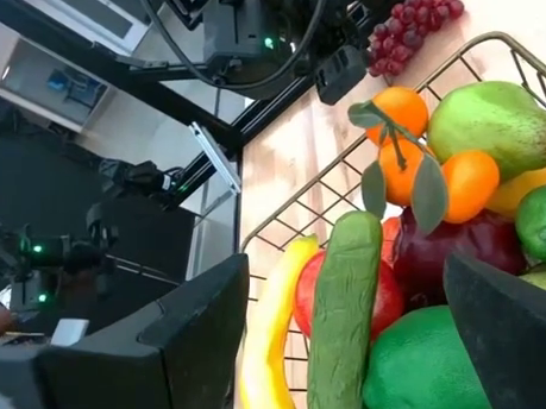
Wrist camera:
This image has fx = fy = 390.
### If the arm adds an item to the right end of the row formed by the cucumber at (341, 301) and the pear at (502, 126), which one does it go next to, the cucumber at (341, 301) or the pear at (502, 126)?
the pear

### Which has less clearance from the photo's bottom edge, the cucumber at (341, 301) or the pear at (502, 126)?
the cucumber

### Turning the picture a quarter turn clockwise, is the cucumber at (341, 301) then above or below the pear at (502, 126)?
above

